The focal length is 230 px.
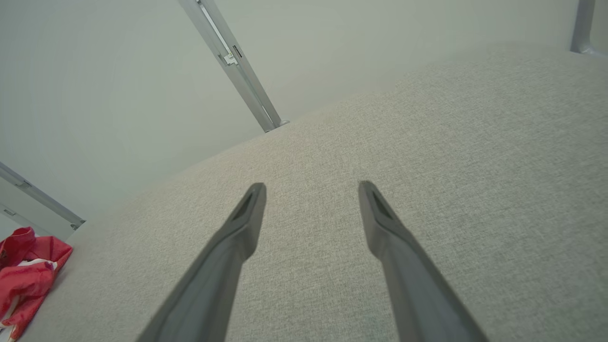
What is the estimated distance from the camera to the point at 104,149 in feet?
2.69

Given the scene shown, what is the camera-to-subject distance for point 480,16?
0.62m

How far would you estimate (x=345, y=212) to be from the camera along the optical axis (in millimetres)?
222

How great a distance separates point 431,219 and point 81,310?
17.06 inches

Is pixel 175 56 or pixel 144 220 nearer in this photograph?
pixel 144 220

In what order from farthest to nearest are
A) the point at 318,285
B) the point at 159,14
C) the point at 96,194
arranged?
the point at 96,194
the point at 159,14
the point at 318,285

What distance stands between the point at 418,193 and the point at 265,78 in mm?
626

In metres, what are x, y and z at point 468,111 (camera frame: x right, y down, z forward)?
(0.181, -0.064, 0.253)

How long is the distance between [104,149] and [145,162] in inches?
5.54

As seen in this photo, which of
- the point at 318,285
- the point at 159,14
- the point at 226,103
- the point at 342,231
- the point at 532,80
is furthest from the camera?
the point at 226,103

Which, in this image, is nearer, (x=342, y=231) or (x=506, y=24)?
(x=342, y=231)

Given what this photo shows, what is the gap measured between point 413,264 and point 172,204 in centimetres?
40.9

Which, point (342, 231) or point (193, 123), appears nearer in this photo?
point (342, 231)

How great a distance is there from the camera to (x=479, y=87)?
0.28 metres

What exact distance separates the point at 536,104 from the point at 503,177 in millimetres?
108

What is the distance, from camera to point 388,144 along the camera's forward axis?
26.5cm

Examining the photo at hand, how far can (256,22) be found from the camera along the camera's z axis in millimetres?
617

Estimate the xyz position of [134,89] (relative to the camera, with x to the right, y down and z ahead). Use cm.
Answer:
(-51.6, -24.7, 69.9)

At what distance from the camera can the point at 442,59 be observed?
38.0 cm

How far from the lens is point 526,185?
17.2 cm

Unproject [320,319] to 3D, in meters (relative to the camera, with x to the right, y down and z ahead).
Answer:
(0.012, 0.108, 0.168)

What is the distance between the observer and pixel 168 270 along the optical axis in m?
0.27

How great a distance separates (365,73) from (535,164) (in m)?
0.60
